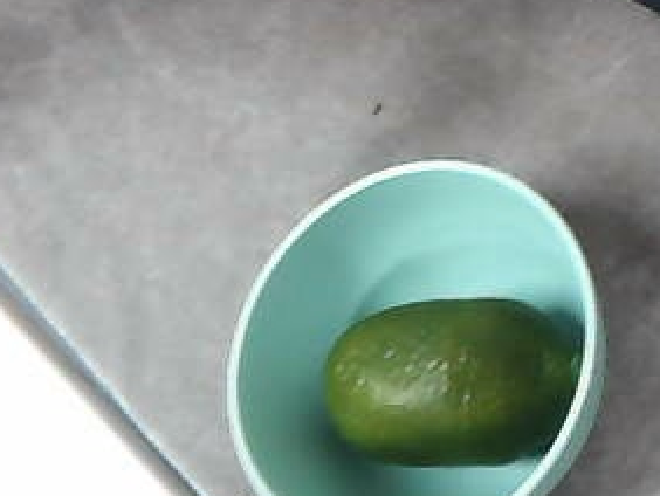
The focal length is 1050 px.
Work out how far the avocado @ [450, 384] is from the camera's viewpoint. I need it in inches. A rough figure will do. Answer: 12 inches
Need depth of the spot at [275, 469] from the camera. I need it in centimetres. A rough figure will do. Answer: 32 centimetres
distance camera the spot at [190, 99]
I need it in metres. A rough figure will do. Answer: 0.47 metres
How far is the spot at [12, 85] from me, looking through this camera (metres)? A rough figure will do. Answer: 0.53 metres
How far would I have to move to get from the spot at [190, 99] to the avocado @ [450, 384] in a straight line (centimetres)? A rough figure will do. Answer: 22 centimetres
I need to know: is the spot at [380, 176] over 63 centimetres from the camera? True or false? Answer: false
